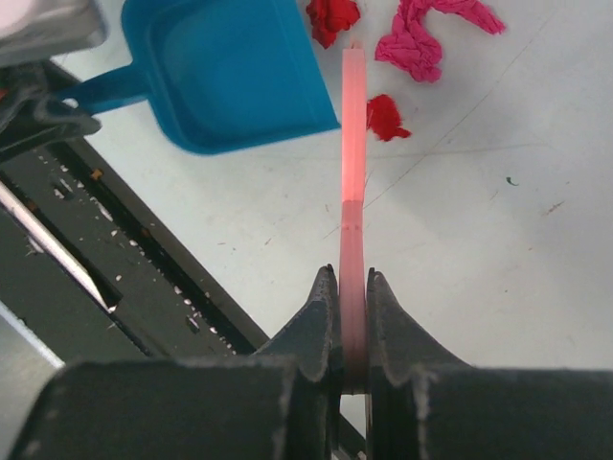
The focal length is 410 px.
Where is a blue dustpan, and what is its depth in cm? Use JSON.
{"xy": [223, 71], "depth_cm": 27.4}
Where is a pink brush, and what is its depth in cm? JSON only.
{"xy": [352, 275], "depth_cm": 11.6}
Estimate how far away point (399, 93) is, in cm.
34.2
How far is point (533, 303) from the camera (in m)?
0.374
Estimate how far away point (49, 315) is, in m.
0.347
